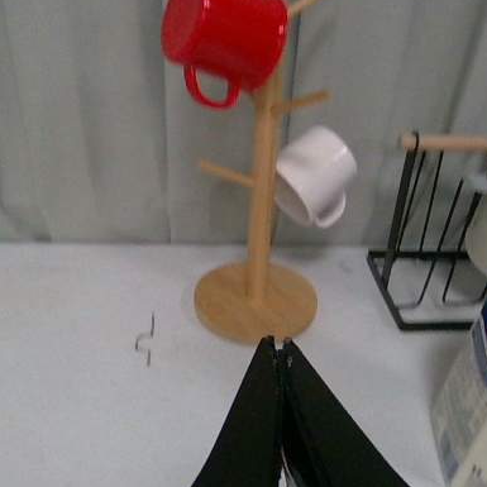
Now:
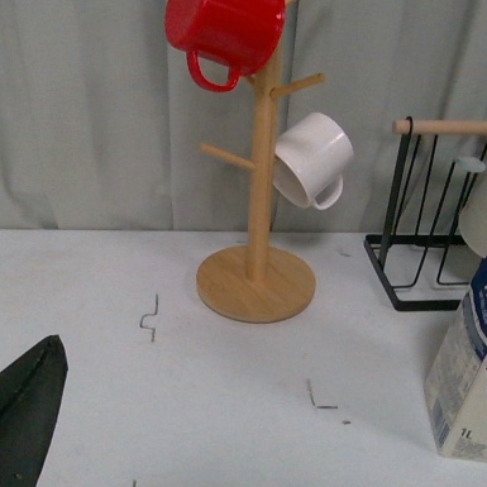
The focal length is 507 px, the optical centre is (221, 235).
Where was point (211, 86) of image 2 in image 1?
[210, 103]
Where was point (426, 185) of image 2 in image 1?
[432, 199]
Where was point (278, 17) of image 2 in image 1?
[280, 31]
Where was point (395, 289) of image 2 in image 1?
[399, 308]
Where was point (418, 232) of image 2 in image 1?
[422, 247]
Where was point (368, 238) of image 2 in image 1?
[371, 253]
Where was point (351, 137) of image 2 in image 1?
[354, 151]
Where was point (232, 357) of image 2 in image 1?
[230, 382]
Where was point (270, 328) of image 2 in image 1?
hidden
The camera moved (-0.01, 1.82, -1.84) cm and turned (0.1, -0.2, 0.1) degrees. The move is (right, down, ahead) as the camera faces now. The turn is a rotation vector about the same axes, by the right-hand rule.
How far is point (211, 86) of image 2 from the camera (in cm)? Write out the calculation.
In image 1: (210, 103)
Lens distortion: small
Corrected for the turn = (210, 103) rotated by (-0.1, 0.2, -0.1) degrees = (212, 104)
Parallax in y = 104 - 86 = 18 px
Pixels from centre = 104 - 235 = -131 px
Depth = (focal length × move down - pixels from centre × move ahead) / parallax = (507 × 1.82 - (-131) × (-1.84)) / 18 = (922.74 - 241.04) / 18 = 681.7 / 18 = 37.9 cm
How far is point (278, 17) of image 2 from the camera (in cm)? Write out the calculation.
In image 1: (280, 31)
Lens distortion: small
Corrected for the turn = (280, 31) rotated by (-0.1, 0.2, -0.1) degrees = (281, 32)
Parallax in y = 32 - 17 = 15 px
Pixels from centre = 32 - 235 = -203 px
Depth = (focal length × move down - pixels from centre × move ahead) / parallax = (507 × 1.82 - (-203) × (-1.84)) / 15 = (922.74 - 373.52) / 15 = 549.22 / 15 = 36.6 cm
